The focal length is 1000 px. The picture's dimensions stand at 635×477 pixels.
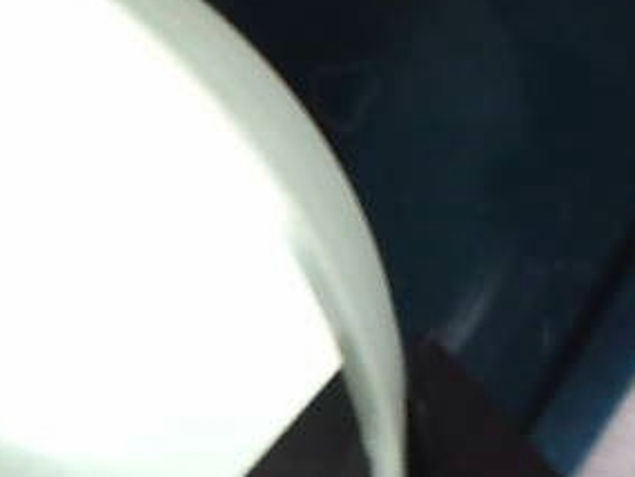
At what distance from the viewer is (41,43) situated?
133mm

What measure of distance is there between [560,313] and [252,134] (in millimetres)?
83

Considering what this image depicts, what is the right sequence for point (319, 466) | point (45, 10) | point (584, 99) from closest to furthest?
point (319, 466) < point (45, 10) < point (584, 99)

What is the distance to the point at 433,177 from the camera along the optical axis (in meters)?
0.159

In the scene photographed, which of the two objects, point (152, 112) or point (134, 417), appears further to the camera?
point (134, 417)

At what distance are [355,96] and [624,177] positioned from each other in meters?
0.044

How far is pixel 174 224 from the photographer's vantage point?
0.472 feet

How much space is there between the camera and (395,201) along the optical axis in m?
0.162

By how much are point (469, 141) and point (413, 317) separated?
3.1 cm

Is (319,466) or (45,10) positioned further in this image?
(45,10)

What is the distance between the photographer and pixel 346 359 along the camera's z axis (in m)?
0.099

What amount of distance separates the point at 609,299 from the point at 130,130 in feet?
0.253

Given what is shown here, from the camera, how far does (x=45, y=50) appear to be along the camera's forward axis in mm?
133

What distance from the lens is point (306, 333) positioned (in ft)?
0.451

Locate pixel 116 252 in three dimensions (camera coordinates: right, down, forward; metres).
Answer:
(-0.029, 0.002, 0.150)

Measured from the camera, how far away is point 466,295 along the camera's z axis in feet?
0.535

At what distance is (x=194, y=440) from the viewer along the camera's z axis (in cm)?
15.4

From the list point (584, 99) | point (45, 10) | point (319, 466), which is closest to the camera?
point (319, 466)

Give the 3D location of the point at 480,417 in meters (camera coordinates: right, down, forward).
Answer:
(0.016, 0.018, 0.103)

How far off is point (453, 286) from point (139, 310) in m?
0.049

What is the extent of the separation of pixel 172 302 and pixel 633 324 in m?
0.070

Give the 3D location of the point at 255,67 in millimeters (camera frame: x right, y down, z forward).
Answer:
(-7, -19, 114)

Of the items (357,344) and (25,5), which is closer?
(357,344)
